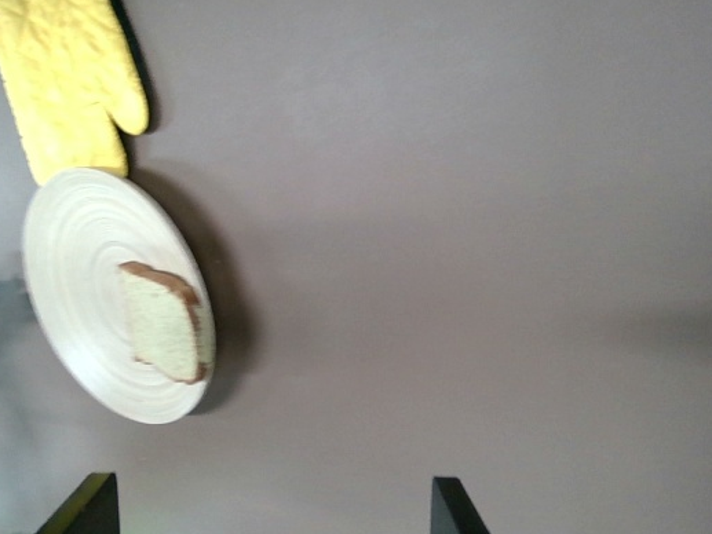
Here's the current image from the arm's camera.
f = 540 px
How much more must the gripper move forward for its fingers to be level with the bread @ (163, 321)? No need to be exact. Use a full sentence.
Along the tool axis, the bread @ (163, 321) sits beyond the tool tip by 15 in.

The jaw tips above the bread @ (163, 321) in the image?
No.

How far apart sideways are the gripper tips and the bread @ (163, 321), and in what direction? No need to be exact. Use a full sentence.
To line the gripper up with the bread @ (163, 321), it needs to move 6 in to the left.

